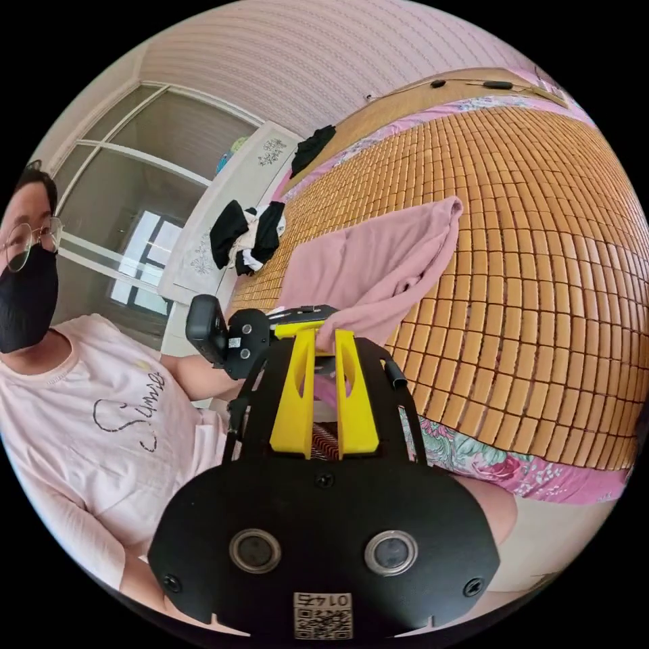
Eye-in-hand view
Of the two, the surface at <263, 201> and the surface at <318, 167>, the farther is the surface at <263, 201>.
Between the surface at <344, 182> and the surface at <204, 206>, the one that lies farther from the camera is the surface at <204, 206>.
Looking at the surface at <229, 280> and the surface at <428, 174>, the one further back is the surface at <229, 280>.
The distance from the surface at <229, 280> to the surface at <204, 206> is 58 centimetres.
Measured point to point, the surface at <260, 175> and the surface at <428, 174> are 141 centimetres apart.
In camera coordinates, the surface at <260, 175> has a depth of 112 centimetres.
